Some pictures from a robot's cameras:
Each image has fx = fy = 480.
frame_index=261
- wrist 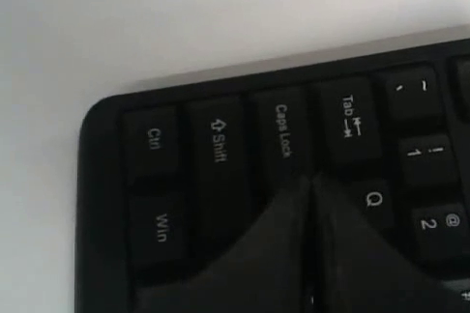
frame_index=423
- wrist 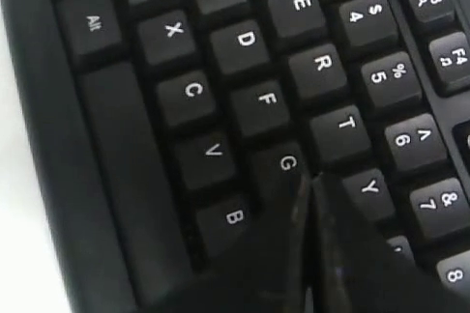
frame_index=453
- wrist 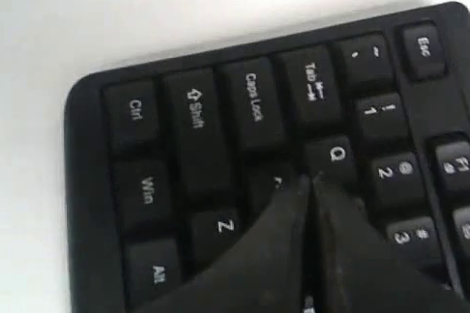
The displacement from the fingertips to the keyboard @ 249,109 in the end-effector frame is nineteen millimetres left, seventeen millimetres up and forty-one millimetres forward.
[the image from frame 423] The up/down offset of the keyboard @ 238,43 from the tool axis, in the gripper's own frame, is forty millimetres up.
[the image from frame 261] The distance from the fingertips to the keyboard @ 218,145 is thirty-eight millimetres.
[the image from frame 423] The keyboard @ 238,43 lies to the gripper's left.
